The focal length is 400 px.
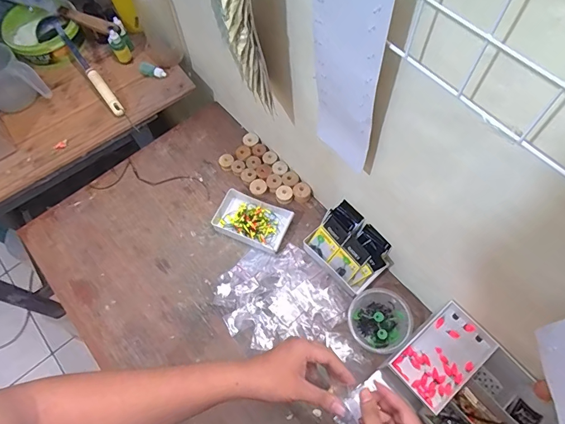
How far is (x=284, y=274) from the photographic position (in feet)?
2.406

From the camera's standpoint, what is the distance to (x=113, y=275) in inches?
29.71

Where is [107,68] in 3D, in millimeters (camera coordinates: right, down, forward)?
(-385, -316, 875)

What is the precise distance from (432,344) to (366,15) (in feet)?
1.574

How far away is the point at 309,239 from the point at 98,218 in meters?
0.431

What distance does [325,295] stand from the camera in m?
0.707

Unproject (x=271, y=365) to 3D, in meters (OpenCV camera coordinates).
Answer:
(-0.015, 0.197, 0.509)

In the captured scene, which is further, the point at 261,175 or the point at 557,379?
the point at 261,175

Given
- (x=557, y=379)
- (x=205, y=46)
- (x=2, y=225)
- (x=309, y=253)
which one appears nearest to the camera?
(x=557, y=379)

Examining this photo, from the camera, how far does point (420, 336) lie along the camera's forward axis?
1.995 ft

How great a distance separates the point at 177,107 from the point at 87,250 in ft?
1.318

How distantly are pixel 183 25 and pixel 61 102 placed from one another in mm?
301

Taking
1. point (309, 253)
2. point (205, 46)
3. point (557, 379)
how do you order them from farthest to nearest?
point (205, 46), point (309, 253), point (557, 379)

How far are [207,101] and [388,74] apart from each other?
0.692 metres

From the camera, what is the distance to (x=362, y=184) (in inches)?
26.55

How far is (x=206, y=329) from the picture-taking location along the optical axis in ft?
2.307

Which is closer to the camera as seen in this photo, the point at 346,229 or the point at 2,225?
the point at 346,229

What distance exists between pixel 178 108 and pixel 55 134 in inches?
11.22

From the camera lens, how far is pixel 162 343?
693 millimetres

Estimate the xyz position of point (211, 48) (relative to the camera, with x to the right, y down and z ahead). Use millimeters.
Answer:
(-152, -349, 850)

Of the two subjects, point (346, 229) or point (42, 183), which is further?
point (42, 183)

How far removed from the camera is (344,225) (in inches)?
28.08

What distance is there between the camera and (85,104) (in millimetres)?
826
